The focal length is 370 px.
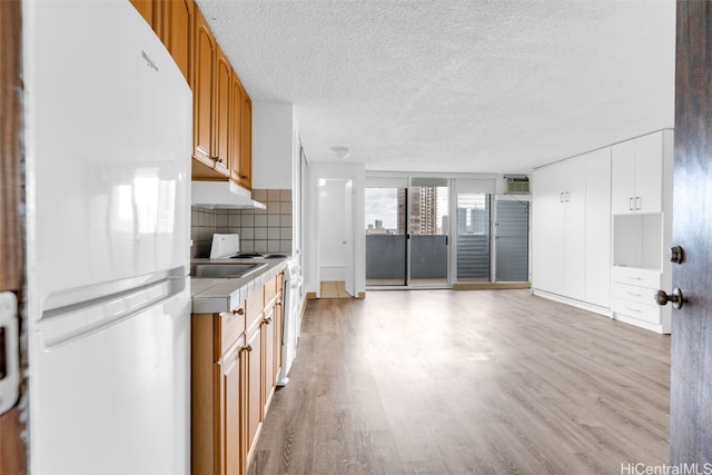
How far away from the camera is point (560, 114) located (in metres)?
3.51

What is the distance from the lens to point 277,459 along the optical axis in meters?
1.76

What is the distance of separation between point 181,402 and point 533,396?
227 centimetres

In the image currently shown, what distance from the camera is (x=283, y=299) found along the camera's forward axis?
2.67 m

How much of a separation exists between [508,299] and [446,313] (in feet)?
5.33

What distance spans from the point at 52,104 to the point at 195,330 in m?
0.83

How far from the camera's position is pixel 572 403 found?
2.33 meters

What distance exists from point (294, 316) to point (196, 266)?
0.95 meters

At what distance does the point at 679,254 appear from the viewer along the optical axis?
1107mm

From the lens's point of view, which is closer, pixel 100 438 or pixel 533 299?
pixel 100 438

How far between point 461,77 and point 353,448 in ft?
8.25

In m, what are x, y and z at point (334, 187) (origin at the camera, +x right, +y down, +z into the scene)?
(-0.45, -1.03, 7.55)

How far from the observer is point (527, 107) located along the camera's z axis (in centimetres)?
333

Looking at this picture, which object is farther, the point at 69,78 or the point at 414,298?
the point at 414,298

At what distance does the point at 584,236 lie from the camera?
5234mm

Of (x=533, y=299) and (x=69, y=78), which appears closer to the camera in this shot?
(x=69, y=78)

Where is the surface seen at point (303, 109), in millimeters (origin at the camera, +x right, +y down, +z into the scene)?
(-494, -1196, 3418)

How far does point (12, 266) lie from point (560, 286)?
6.48 meters

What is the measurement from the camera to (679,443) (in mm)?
1108

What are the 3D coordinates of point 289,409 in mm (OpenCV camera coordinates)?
(-408, 1062, 2252)

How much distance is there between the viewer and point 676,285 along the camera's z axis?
114 cm

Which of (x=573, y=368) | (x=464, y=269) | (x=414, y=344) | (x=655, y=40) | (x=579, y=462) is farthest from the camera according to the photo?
(x=464, y=269)

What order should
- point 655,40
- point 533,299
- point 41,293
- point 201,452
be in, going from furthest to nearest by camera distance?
point 533,299 > point 655,40 > point 201,452 > point 41,293
